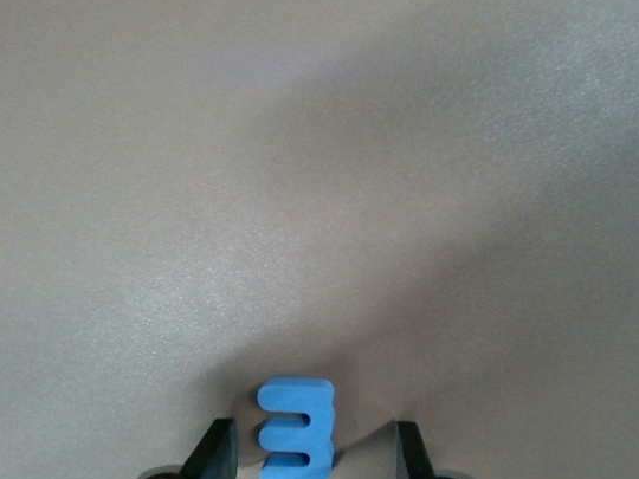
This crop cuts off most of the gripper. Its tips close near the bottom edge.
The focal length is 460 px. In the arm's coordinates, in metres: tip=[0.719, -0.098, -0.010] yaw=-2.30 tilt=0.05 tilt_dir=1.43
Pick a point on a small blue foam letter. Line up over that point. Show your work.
Small blue foam letter: at (298, 438)
Spot straight below the gripper: (314, 456)
Offset right in the image ~ -0.004 m
Offset up in the image ~ 0.013 m
Image right, in the arm's axes = (cos(yaw), sin(yaw)) = (cos(-2.30), sin(-2.30)) = (-0.666, -0.746)
Image up, in the arm's axes = (-sin(yaw), cos(yaw)) = (0.746, -0.666)
Move = offset right * image right + offset up * image up = -0.004 * (-0.666, -0.746) + 0.013 * (0.746, -0.666) = (0.012, -0.006) m
Goal = tip + move = (0.719, -0.098) + (0.012, -0.006) = (0.731, -0.104) m
Distance to move = sqrt(0.012**2 + (-0.006)**2) = 0.013 m
Lined up to begin with (within 0.02 m)? 0.013 < 0.02, so yes
